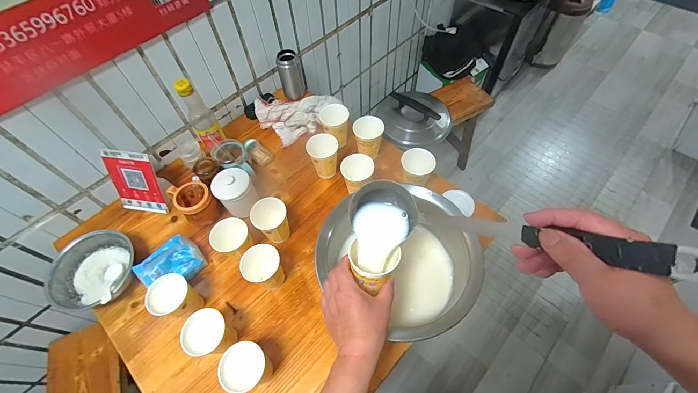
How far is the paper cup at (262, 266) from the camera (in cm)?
68.2
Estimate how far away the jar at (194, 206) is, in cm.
78.8
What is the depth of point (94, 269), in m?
0.69
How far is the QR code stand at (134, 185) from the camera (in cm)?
79.6
